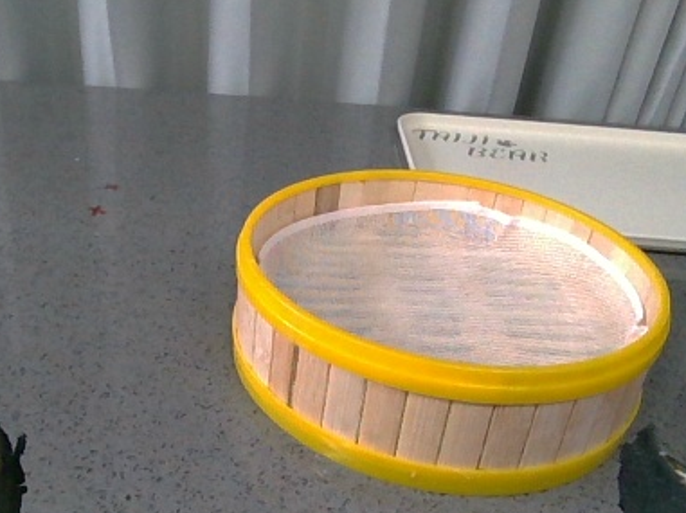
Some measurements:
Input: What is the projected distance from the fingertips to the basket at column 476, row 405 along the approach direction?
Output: around 15.6 cm
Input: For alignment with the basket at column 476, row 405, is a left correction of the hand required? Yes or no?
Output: no
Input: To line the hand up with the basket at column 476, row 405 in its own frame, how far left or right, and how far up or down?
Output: 8.3 cm right, 10.6 cm down
